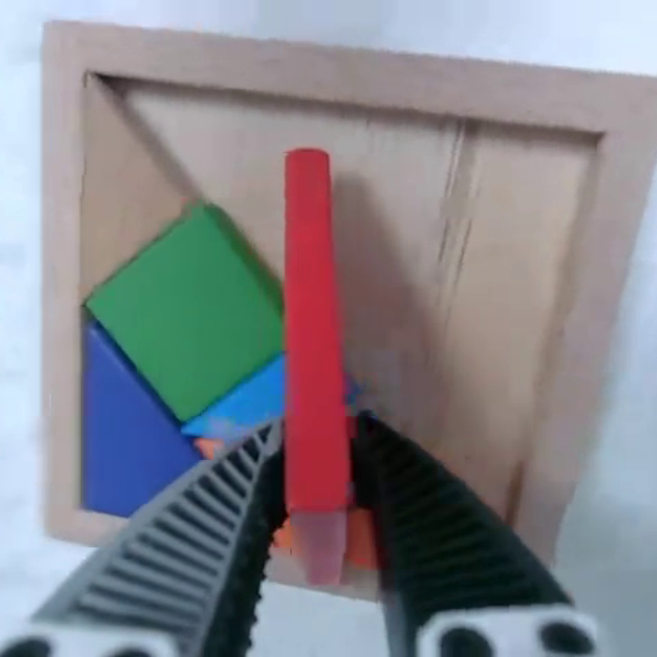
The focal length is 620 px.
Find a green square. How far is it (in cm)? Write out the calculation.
Pixel: (192, 308)
Edges: (145, 247), (248, 374)
Span in pixels = sqrt((248 - 145)**2 + (374 - 247)**2) = 164 px
Physical span ~ 3.6 cm
Distance = focal length * physical span / span in pixels = 620 * 3.6 / 164 = 13.6 cm
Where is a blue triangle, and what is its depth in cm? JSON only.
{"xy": [134, 448], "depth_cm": 15.1}
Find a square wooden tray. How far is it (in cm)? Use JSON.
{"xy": [493, 181], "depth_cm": 12.6}
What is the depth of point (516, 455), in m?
0.144
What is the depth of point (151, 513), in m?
0.100
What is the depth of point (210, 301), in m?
0.137
